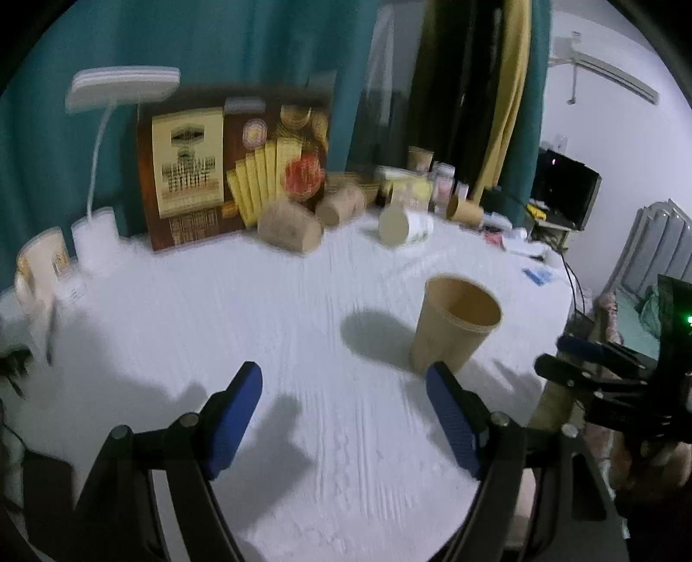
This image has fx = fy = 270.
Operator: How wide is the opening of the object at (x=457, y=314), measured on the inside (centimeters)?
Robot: 6.6 cm
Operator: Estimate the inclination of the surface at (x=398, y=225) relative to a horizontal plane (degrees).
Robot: 86 deg
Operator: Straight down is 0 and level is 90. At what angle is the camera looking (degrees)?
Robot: 55 deg
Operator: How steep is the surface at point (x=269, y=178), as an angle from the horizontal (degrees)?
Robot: 90 deg
